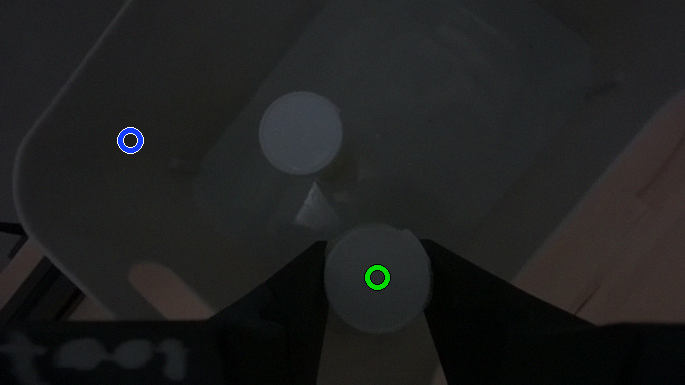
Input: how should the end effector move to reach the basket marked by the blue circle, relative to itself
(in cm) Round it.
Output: left 9; up 3; forward 3
